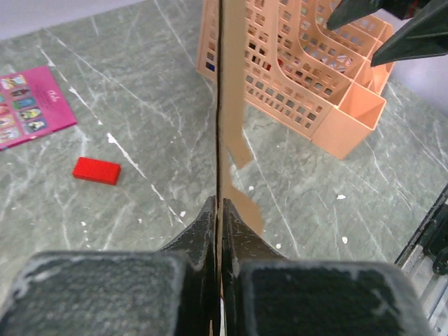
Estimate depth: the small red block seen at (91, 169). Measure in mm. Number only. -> 378
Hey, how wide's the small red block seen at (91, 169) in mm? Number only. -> 31
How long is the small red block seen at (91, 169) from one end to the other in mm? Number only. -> 60
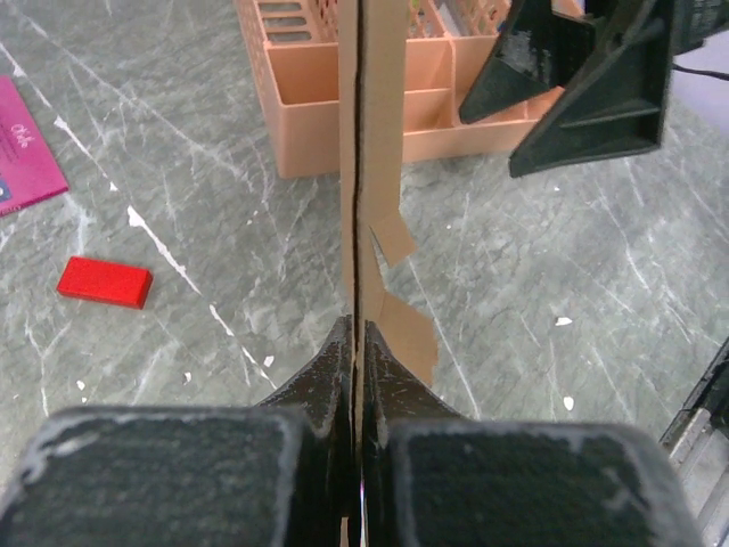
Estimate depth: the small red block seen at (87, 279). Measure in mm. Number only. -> 324
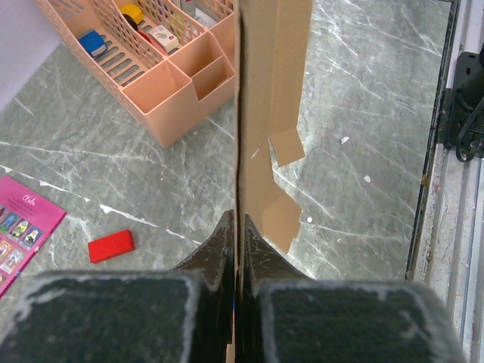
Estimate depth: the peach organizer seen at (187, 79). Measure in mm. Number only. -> 417
